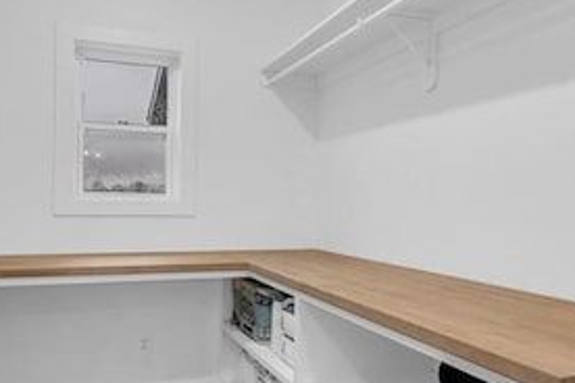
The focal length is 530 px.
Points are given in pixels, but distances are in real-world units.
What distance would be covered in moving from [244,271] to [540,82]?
1.39 m

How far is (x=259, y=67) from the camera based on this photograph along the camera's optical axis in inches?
116

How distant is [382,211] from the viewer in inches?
93.3

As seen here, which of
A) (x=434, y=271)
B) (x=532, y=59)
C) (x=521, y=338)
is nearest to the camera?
(x=521, y=338)

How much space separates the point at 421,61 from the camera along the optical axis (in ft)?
6.76

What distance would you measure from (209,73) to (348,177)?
922mm

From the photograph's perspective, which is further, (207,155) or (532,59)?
(207,155)

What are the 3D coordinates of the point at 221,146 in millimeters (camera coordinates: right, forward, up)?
(-350, 2850, 237)

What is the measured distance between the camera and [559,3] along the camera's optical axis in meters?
1.49

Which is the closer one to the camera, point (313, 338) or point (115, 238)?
point (313, 338)

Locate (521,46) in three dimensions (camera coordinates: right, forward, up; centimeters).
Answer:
(71, 162, 44)

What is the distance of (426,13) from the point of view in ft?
6.48

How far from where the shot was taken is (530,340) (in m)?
1.01

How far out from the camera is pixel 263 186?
2.94 metres

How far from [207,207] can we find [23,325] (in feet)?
3.41

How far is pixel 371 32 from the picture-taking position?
2.18 m

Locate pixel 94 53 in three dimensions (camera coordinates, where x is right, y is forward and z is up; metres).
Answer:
(-0.98, 2.73, 0.70)

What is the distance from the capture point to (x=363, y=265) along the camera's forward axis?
2.27 metres

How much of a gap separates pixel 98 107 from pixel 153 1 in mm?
613

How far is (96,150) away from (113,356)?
1.06 metres

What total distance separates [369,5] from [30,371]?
2.26m

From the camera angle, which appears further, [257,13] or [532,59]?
[257,13]

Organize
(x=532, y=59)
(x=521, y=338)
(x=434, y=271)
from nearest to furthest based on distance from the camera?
(x=521, y=338) → (x=532, y=59) → (x=434, y=271)
